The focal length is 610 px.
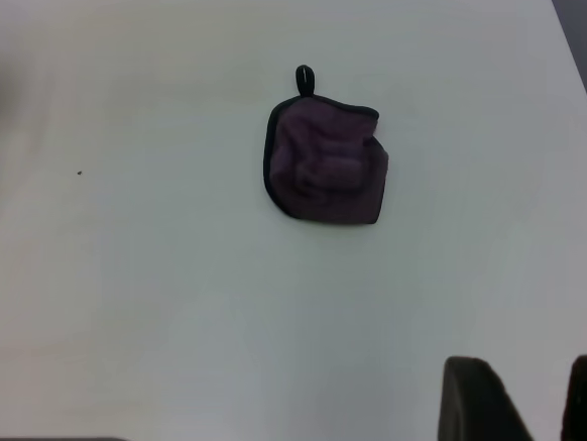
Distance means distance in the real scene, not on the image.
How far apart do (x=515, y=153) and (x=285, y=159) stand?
230mm

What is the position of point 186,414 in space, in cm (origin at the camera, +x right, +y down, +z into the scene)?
(-8.1, 14.7, 46.2)

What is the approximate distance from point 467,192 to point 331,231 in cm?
13.8

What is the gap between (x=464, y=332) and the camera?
50.7 cm

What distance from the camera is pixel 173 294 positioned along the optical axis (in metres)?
0.515

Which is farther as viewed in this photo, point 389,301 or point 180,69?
point 180,69

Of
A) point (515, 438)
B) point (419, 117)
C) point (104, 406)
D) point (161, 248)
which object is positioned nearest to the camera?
point (515, 438)

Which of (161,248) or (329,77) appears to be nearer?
(161,248)

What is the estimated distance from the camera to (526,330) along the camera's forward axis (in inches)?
20.11

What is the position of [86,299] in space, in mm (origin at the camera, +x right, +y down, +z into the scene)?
(-172, 66, 509)

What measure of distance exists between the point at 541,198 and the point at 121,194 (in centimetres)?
39.2

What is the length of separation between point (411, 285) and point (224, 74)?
11.89 inches

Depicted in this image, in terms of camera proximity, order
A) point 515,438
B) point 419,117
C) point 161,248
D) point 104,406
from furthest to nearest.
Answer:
point 419,117 → point 161,248 → point 104,406 → point 515,438

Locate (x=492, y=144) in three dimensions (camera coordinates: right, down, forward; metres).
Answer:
(0.198, -0.075, 0.618)

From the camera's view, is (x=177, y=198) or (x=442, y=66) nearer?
(x=177, y=198)

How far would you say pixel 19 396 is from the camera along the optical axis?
1.524 ft

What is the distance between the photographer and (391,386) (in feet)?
1.575

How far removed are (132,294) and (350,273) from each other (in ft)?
0.610

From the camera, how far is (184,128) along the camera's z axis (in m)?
0.613

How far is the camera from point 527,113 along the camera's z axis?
2.105ft

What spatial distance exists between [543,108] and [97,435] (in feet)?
1.723

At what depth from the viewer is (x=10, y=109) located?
2.025 feet

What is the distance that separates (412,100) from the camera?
0.646 metres
